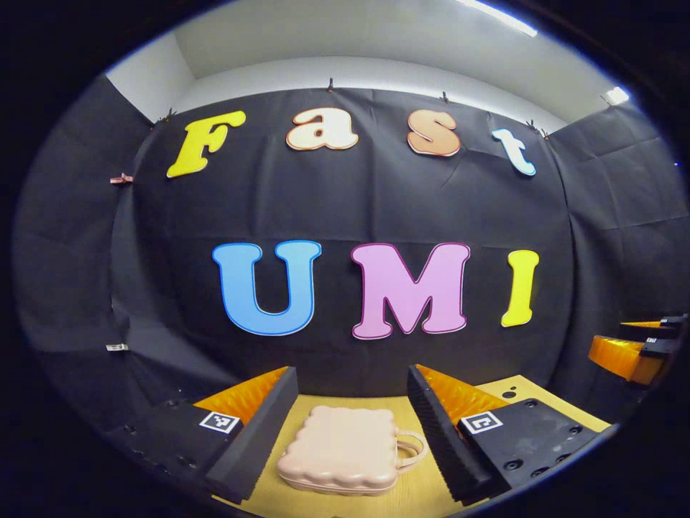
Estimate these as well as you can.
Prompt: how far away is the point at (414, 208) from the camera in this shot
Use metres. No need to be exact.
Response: 0.65 metres

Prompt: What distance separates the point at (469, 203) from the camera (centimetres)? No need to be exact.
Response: 64 centimetres

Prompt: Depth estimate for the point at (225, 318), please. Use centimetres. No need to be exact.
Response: 66 centimetres

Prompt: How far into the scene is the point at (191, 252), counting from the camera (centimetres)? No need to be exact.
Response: 66 centimetres

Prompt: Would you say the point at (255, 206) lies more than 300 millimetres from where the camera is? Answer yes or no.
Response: Yes

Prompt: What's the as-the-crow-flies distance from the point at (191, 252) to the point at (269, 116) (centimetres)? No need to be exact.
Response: 62 centimetres

